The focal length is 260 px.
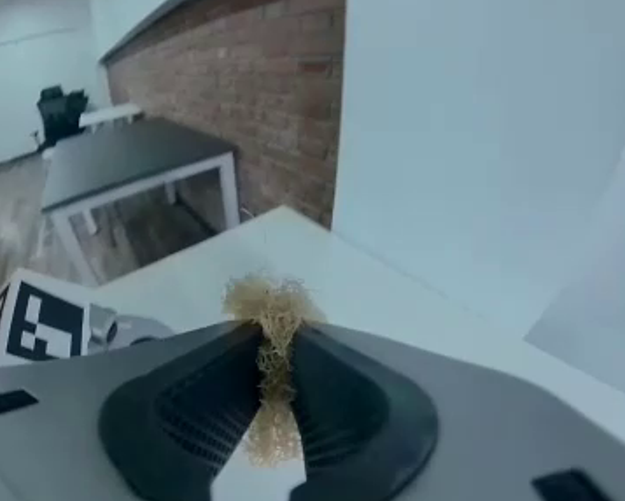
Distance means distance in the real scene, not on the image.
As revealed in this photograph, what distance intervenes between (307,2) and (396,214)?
0.578 meters

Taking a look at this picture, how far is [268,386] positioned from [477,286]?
0.380 m

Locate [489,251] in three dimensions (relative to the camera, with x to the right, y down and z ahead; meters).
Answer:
(0.247, 0.010, 0.347)

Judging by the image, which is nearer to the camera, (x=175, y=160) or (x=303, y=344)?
(x=303, y=344)

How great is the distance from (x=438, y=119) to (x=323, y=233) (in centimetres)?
32.1

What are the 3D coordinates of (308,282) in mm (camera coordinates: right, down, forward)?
(-6, 55, 458)

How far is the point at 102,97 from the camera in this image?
9.347 feet

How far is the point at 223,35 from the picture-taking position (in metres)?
0.737

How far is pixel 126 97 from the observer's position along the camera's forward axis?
206.7 cm

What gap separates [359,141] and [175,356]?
0.422 m

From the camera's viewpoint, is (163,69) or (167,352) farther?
(163,69)

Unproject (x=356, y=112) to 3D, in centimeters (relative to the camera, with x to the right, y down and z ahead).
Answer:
(7.7, -22.1, 39.3)

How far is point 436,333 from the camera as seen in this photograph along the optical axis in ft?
1.273

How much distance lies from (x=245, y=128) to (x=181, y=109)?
2.249 feet

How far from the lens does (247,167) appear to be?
104.3cm

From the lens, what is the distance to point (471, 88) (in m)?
0.259

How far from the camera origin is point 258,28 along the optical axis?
2.055 feet

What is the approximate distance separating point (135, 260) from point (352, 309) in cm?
137.8

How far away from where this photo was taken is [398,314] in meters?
0.415

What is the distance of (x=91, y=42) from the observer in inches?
89.14

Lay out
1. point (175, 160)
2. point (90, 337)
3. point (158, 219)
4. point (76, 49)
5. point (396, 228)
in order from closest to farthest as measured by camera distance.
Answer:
point (90, 337) < point (396, 228) < point (175, 160) < point (158, 219) < point (76, 49)

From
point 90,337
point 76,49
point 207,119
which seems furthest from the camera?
point 76,49

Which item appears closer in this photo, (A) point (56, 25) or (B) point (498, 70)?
(B) point (498, 70)
